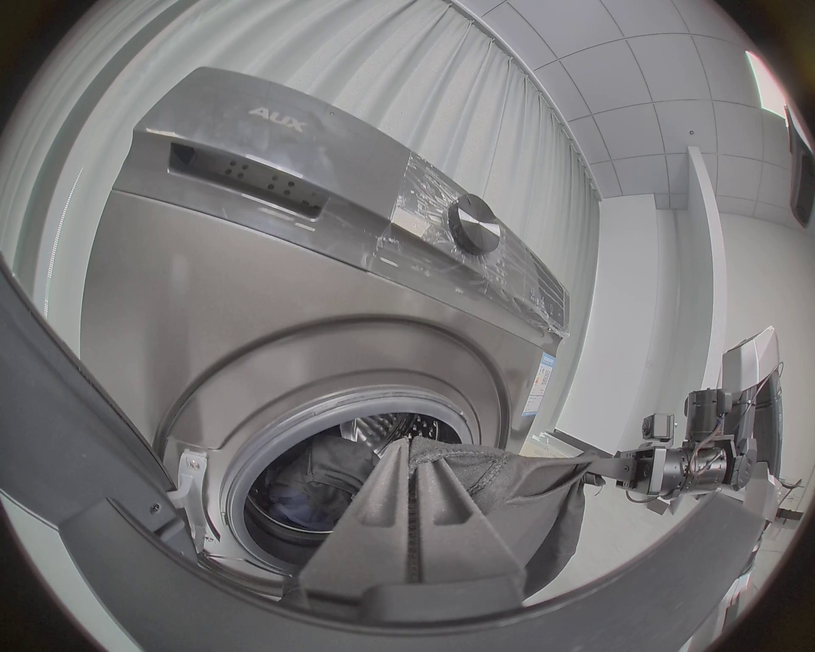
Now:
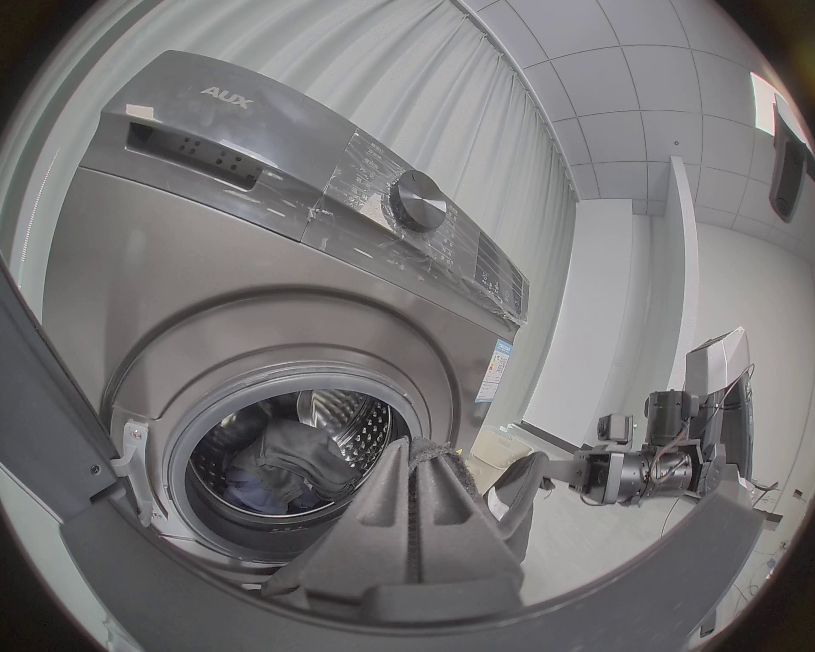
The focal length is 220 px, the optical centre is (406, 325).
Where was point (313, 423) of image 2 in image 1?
[355, 438]
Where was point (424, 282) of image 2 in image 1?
[480, 303]
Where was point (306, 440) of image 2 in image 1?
[352, 456]
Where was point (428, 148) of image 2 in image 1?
[453, 156]
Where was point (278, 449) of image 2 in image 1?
[325, 466]
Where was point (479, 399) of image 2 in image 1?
[525, 412]
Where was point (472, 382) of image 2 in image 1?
[518, 396]
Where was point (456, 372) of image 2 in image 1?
[507, 388]
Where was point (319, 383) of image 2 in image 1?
[385, 407]
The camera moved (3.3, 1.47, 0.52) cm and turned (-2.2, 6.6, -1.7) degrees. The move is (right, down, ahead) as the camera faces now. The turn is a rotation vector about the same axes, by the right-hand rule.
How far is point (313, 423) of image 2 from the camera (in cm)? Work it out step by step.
In image 1: (355, 438)
Lens distortion: too large to triangulate
Depth ≈ 47.4 cm
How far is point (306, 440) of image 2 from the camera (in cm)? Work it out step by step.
In image 1: (352, 456)
Lens distortion: too large to triangulate
Depth ≈ 35.6 cm
